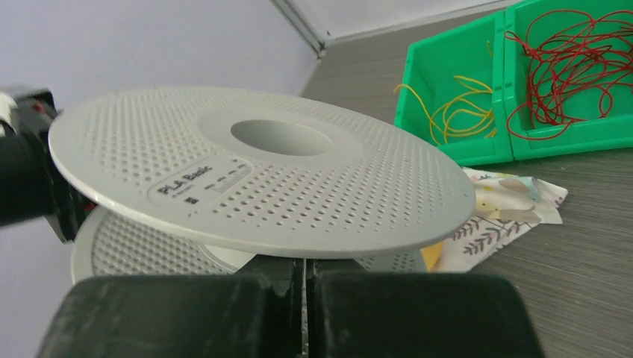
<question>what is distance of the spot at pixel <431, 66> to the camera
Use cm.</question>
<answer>45.7 cm.</answer>
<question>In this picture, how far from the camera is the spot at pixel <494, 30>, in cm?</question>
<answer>39.1 cm.</answer>
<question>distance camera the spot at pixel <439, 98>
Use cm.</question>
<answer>46.8 cm.</answer>
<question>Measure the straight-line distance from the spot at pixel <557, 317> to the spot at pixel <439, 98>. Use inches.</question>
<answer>12.1 in.</answer>
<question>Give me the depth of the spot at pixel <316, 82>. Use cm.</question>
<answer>73.2 cm.</answer>
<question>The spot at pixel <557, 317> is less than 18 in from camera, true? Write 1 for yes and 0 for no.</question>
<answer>1</answer>
